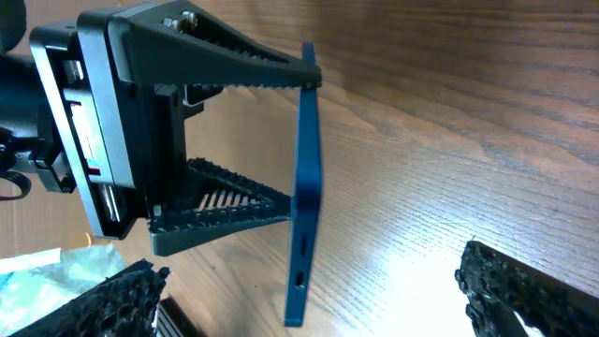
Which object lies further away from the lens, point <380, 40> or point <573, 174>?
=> point <380, 40>
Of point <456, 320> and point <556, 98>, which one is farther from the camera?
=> point <456, 320>
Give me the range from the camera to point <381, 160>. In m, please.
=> 0.251
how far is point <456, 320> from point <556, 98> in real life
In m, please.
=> 0.160
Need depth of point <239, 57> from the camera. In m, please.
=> 0.115
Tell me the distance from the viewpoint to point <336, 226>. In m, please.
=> 0.286
